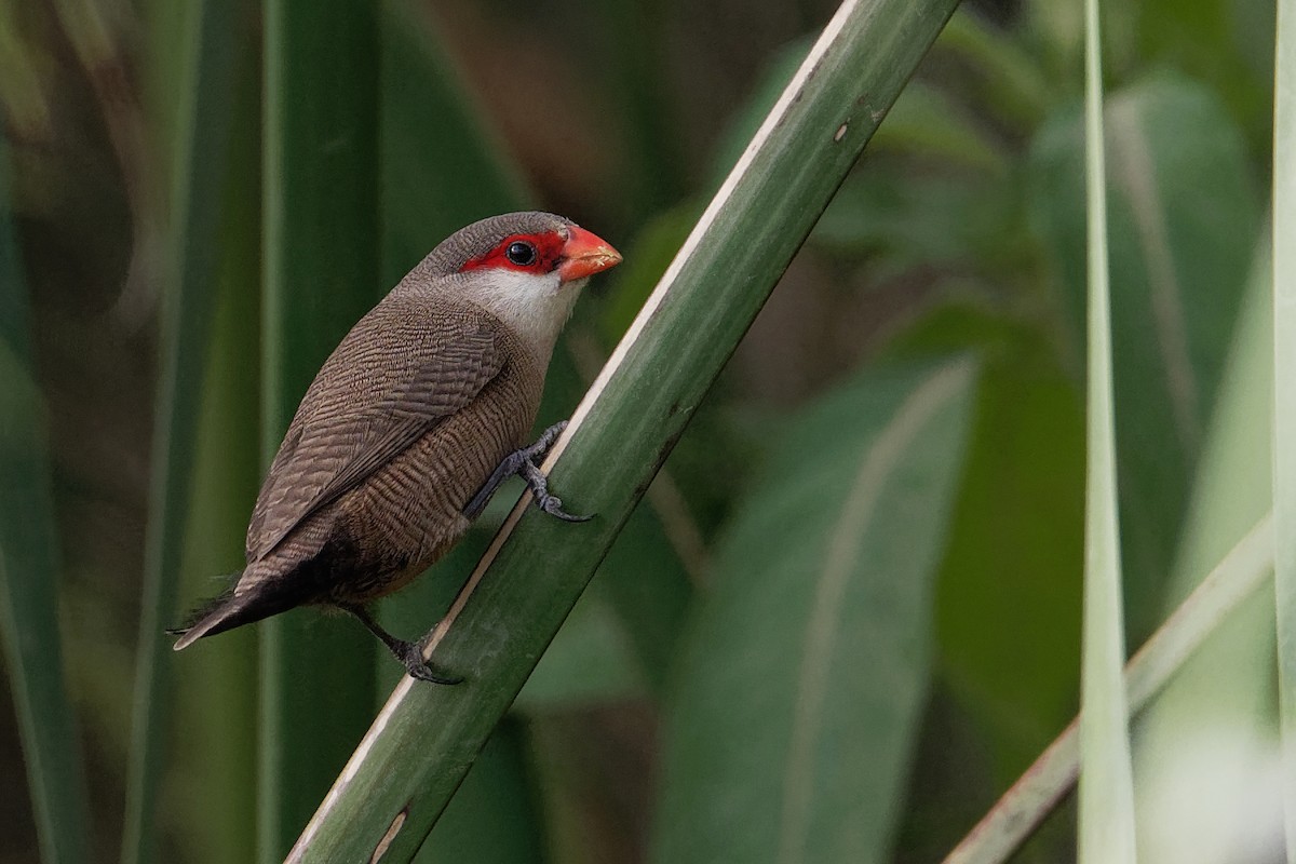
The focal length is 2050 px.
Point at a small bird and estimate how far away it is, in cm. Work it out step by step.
Pixel: (413, 427)
Edges: (179, 648), (568, 220)
Apparent size = sqrt((568 - 179)^2 + (648 - 220)^2) = 578 px
Actual size: about 9.4 cm
Depth = focal length * actual size / apparent size = 2050 * 9.4 / 578 = 33.3 cm
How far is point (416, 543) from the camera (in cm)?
32.5
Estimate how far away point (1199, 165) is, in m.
0.386
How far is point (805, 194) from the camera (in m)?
0.271
